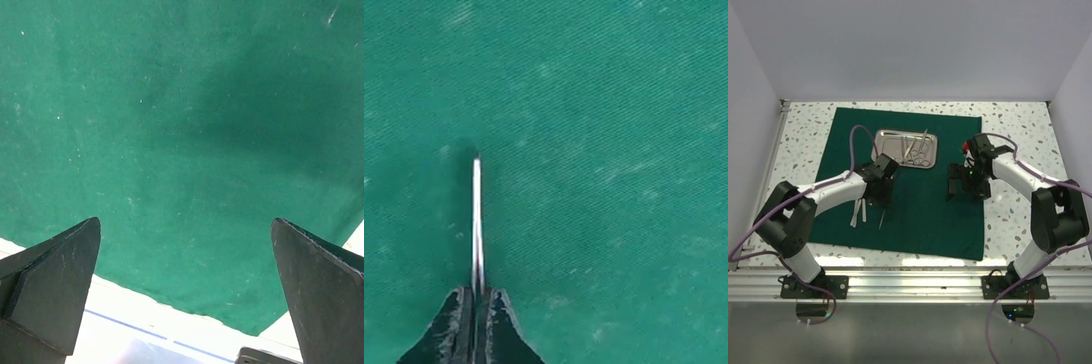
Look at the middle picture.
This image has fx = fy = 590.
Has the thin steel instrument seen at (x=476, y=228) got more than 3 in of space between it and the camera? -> Yes
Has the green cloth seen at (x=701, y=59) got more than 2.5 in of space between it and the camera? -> Yes
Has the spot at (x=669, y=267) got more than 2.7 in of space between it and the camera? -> Yes
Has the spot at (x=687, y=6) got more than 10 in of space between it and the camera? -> No
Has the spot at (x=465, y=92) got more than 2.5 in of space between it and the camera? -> Yes
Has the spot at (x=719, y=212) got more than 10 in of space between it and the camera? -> No
